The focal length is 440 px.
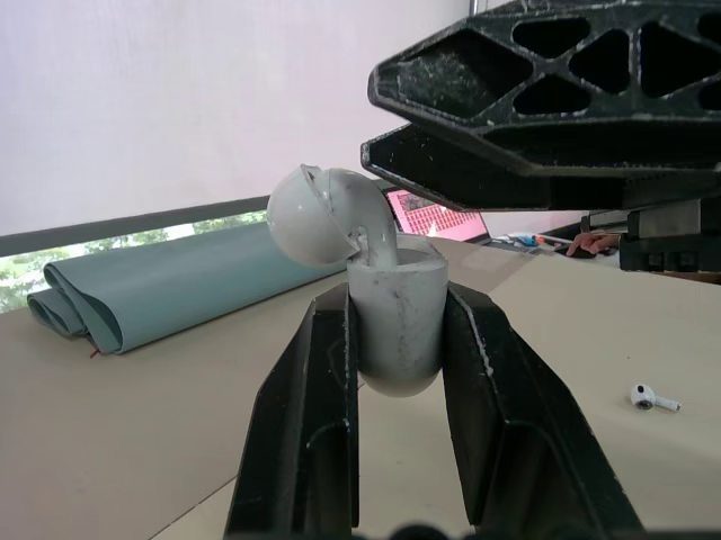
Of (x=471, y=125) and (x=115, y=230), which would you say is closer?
(x=471, y=125)

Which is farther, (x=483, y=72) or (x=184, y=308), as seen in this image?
(x=184, y=308)

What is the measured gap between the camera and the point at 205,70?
766 mm

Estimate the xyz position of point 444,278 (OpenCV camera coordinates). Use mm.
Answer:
(15, 2, 83)

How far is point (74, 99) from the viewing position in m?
0.632

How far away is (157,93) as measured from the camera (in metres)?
0.715

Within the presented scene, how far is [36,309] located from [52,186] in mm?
281

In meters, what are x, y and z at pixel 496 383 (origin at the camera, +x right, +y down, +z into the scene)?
(0.019, 0.016, 0.063)

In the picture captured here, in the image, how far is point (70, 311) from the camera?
40.8 cm

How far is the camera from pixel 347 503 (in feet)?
0.205

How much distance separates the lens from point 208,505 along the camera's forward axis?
0.747 feet

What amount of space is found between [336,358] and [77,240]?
0.734 meters

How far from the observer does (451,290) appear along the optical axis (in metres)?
0.085

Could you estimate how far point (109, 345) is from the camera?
376 millimetres

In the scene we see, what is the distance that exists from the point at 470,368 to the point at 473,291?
0.020 m

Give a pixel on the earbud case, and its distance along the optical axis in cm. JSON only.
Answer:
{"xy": [394, 327], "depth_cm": 7.9}

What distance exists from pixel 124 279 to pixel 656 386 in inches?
17.76

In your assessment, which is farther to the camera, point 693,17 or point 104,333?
point 104,333
